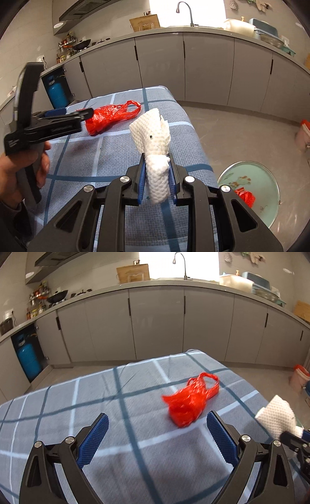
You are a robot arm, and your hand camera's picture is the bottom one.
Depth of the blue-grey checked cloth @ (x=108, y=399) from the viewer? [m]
0.235 m
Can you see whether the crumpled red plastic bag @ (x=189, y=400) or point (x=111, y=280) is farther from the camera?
point (x=111, y=280)
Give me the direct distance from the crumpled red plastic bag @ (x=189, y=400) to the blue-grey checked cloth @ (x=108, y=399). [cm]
15.3 cm
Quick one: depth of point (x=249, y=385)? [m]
0.248 m
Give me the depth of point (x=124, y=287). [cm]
78.6 cm
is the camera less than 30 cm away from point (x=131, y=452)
yes
